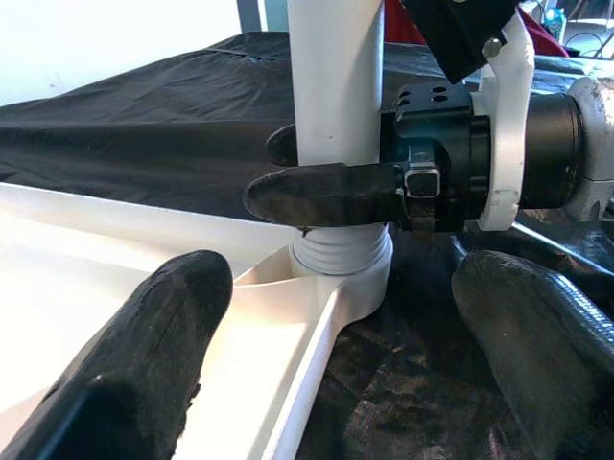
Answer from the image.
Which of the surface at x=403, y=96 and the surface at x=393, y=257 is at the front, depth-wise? surface at x=403, y=96
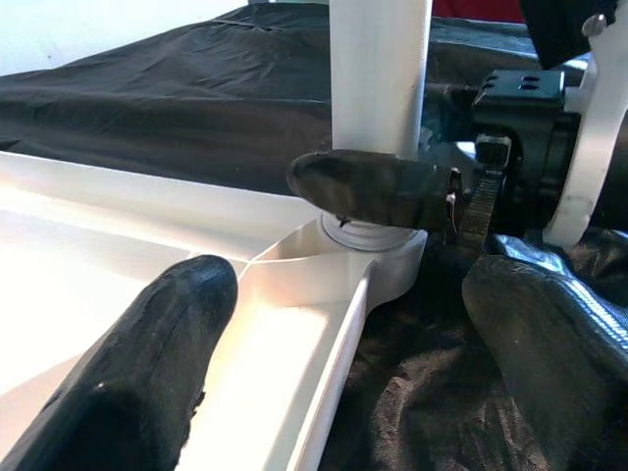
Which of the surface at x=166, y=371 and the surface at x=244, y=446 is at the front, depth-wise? surface at x=166, y=371
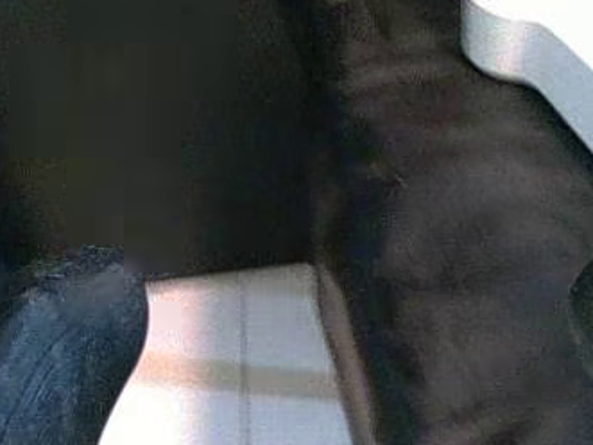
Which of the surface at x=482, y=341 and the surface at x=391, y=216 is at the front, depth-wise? surface at x=482, y=341
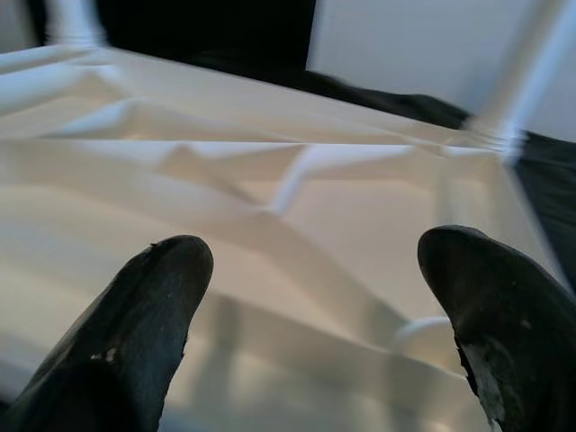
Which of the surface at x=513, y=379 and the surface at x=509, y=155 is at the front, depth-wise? surface at x=513, y=379
